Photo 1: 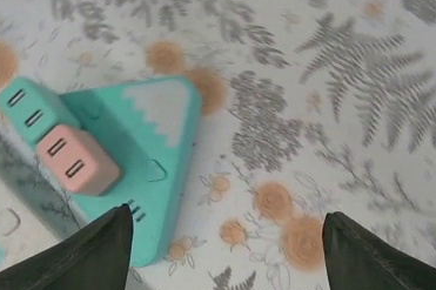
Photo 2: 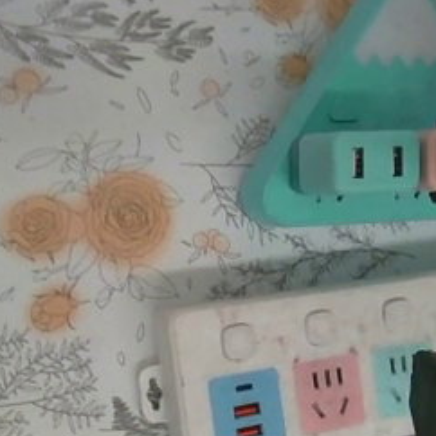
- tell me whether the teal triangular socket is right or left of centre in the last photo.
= right
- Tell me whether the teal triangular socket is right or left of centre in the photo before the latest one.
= left
